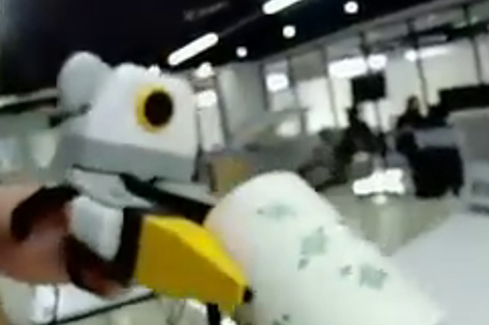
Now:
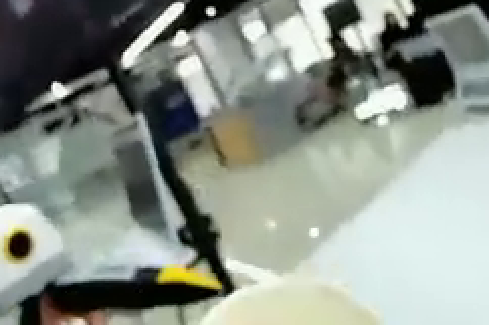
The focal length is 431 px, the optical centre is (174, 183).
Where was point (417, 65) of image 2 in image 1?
[428, 155]
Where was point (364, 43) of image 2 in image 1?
[381, 121]
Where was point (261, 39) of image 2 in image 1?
[282, 92]
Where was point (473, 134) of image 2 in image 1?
[486, 222]
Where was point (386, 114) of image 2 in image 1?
[385, 194]
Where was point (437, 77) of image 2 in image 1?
[445, 172]
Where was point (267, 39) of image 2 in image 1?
[288, 93]
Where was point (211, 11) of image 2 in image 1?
[241, 51]
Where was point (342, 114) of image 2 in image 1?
[341, 184]
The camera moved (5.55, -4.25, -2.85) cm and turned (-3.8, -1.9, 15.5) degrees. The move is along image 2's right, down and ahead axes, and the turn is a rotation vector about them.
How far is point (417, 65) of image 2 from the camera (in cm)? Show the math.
Same point in image 1: (428, 155)
Lens distortion: too large to triangulate
Depth by eye: about 386.4 cm
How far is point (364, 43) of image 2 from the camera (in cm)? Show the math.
Same point in image 1: (381, 121)
Lens distortion: too large to triangulate
Depth by eye: about 519.6 cm
